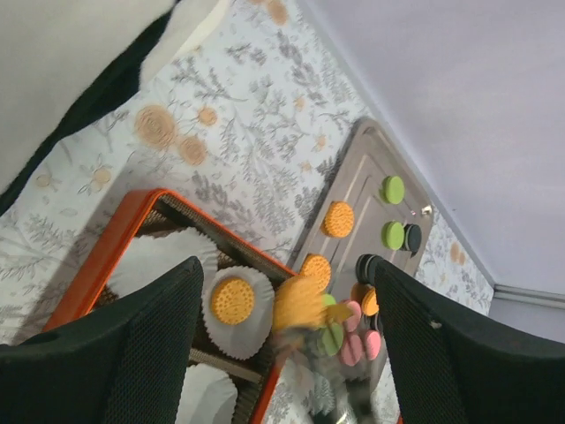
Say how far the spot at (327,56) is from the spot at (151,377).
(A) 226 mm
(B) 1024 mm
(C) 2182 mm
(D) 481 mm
D
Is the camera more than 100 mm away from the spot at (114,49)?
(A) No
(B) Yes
B
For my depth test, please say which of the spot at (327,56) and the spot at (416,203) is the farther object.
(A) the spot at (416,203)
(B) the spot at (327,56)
A
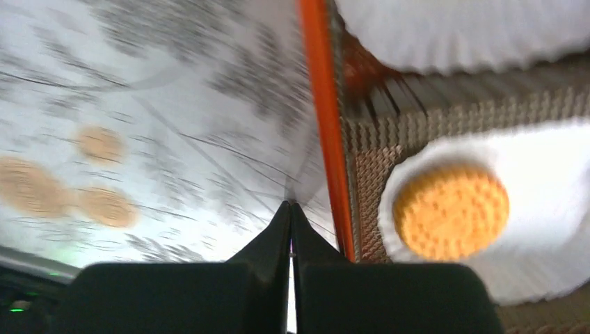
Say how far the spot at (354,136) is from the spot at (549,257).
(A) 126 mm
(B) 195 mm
A
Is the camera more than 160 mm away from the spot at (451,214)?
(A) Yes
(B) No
B
